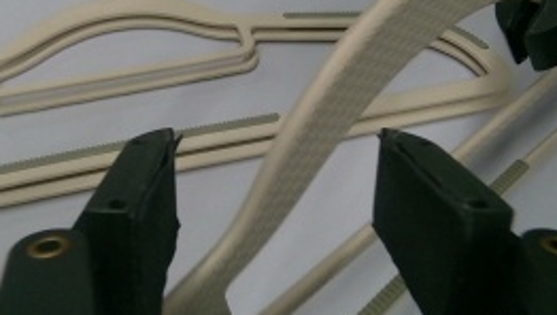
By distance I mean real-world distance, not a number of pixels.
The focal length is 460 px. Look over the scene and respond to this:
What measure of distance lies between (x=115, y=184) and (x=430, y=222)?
0.054 metres

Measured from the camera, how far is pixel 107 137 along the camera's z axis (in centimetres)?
23.1

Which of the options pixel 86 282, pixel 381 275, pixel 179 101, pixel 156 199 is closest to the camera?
pixel 86 282

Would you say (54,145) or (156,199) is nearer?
(156,199)

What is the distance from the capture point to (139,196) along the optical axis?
75mm

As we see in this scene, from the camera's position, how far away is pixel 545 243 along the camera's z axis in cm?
7.1

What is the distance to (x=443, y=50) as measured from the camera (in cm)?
28.3

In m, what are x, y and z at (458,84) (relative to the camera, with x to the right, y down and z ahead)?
(0.099, -0.041, 0.267)

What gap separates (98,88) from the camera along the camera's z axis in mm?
245

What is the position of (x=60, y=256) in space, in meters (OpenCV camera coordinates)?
(-0.032, 0.015, 0.065)

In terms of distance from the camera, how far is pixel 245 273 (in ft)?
0.655

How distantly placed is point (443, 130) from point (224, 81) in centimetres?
12.0

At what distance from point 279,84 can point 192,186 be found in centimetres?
8.0

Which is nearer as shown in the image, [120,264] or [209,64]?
[120,264]

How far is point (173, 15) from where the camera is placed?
0.907 ft

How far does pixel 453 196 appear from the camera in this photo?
77 millimetres

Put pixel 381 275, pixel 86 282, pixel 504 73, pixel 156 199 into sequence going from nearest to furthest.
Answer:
1. pixel 86 282
2. pixel 156 199
3. pixel 381 275
4. pixel 504 73

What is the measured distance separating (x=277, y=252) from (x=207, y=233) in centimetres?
3.2

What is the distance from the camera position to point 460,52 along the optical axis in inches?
11.11

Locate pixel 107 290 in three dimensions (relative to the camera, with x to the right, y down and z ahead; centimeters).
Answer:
(-2.8, 2.2, 7.4)

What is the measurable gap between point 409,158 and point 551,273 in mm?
32

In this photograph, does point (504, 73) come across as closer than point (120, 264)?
No

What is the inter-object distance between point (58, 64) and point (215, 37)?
94mm
